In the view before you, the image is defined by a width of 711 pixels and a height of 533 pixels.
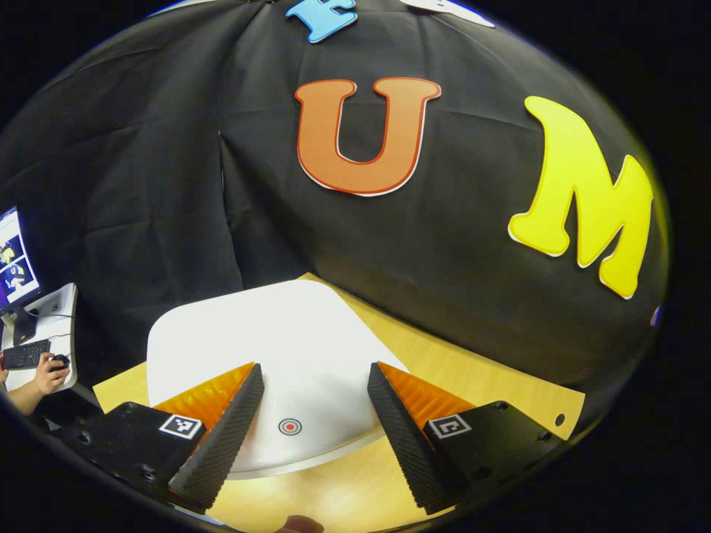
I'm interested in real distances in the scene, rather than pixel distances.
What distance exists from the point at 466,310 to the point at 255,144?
66.2cm

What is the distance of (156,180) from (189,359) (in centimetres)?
70.2

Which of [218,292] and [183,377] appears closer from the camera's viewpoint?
[183,377]

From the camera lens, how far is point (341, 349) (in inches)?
7.02

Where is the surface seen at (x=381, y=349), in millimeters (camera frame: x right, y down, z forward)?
(23, 78, 184)

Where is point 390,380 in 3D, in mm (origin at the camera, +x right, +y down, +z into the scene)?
(23, 76, 125)

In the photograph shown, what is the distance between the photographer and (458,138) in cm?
29.8

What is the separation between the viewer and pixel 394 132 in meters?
0.346

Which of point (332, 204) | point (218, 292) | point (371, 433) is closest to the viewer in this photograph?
point (371, 433)

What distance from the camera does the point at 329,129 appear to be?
0.400 metres

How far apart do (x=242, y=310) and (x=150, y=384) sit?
0.115 m

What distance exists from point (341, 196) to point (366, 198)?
59 mm

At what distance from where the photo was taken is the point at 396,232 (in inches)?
16.71

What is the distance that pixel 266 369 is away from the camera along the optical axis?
5.78 inches

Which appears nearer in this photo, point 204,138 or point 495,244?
point 495,244

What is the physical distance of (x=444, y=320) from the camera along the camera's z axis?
0.467m

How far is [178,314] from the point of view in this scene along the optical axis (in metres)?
0.172
